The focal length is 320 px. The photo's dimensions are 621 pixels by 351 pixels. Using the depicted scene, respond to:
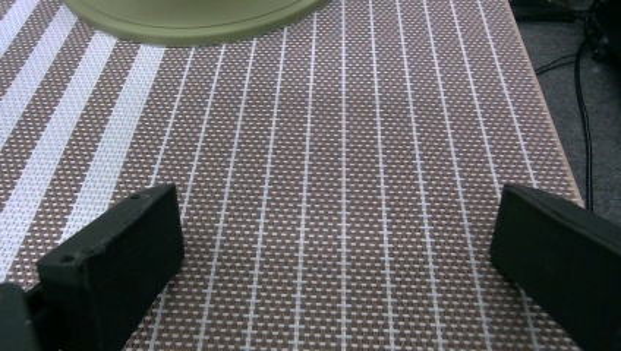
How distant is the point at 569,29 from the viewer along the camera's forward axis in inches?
43.95

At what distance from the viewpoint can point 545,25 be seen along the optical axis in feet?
3.706

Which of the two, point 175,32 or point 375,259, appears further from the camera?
point 175,32

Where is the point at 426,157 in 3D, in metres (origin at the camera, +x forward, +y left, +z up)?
(0.111, -0.041, 0.006)

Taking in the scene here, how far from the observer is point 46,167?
10.9 centimetres

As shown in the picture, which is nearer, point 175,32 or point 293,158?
point 293,158

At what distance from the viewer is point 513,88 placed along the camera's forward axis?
126 mm

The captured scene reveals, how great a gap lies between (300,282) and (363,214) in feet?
0.095

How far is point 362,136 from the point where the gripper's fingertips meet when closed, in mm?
23

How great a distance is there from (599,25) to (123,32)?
142.4 cm

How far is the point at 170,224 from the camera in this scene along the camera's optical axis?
0.076 meters

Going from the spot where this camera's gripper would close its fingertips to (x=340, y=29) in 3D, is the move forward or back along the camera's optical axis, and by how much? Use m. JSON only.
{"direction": "forward", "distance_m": 0.029}

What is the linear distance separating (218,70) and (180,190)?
2.13 inches

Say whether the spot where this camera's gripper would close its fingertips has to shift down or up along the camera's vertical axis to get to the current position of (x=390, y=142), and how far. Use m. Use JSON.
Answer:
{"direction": "up", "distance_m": 0.018}

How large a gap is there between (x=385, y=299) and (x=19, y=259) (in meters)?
0.109

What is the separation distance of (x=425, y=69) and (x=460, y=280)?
0.083 metres

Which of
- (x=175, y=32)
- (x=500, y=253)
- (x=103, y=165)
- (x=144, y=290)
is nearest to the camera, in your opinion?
(x=144, y=290)

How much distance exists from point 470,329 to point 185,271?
0.270 feet

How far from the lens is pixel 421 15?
14.6 centimetres

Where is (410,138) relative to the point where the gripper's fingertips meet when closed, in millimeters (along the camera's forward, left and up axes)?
(2, -28, 20)

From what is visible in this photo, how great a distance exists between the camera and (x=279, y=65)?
0.132 meters

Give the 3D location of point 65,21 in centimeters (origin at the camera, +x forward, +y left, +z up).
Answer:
(14.4, 11.2, 7.0)

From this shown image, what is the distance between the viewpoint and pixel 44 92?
12.5 centimetres

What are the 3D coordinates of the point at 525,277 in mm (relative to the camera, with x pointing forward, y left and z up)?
(74, -51, -24)

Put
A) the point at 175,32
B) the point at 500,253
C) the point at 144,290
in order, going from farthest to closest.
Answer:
1. the point at 175,32
2. the point at 500,253
3. the point at 144,290

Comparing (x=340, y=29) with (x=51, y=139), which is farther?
(x=340, y=29)

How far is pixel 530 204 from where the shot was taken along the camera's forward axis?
7.1 cm
